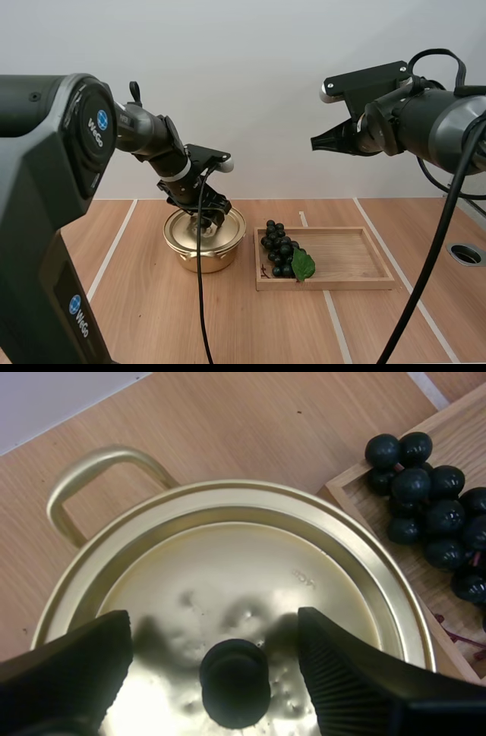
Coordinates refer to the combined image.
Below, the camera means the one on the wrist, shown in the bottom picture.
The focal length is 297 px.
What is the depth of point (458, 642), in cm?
19.6
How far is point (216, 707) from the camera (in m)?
0.097
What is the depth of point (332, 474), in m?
0.219
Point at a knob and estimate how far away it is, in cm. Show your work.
Location: (234, 681)
Edge pixels: (201, 687), (268, 680)
Apparent size = √((268 - 201)² + (687 - 680)²) = 67 px
Physical size ≈ 2.3 cm
Depth = focal length × physical size / apparent size = 297 × 2.3 / 67 = 10.2 cm
